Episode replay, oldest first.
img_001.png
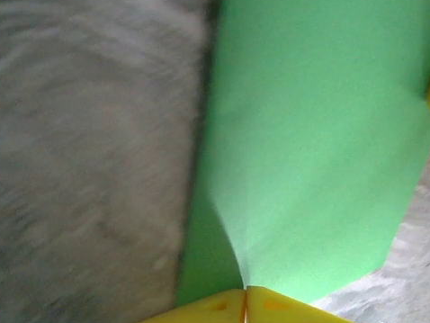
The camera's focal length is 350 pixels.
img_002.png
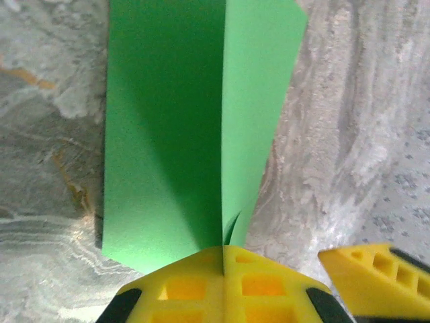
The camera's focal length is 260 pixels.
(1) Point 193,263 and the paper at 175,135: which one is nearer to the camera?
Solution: point 193,263
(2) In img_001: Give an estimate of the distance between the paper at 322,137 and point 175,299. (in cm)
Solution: roughly 5.1 cm
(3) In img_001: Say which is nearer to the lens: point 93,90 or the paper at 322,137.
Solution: point 93,90
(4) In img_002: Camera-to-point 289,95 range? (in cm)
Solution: roughly 14.9 cm
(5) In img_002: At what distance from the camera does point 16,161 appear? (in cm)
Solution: roughly 6.7 cm
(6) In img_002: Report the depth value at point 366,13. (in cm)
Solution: roughly 17.9 cm
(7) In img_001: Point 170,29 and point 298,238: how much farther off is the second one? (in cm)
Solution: roughly 4.5 cm
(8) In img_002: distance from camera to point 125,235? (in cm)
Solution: roughly 10.0 cm
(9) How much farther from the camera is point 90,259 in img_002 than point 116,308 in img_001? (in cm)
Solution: 2.7 cm
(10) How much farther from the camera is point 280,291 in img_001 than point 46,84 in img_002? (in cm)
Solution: 3.7 cm
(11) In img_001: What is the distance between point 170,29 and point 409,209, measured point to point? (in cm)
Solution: roughly 12.1 cm
